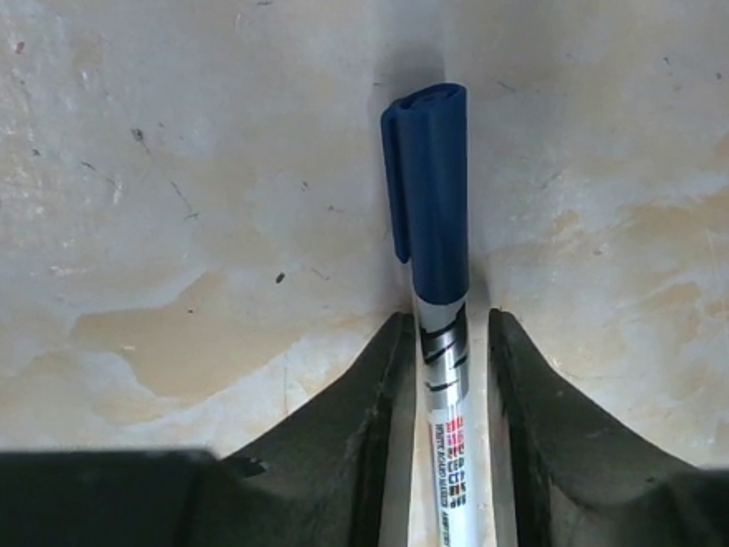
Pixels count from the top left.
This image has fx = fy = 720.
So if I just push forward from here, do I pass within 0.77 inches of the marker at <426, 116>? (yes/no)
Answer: No.
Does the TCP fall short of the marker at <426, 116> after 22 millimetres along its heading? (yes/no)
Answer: No.
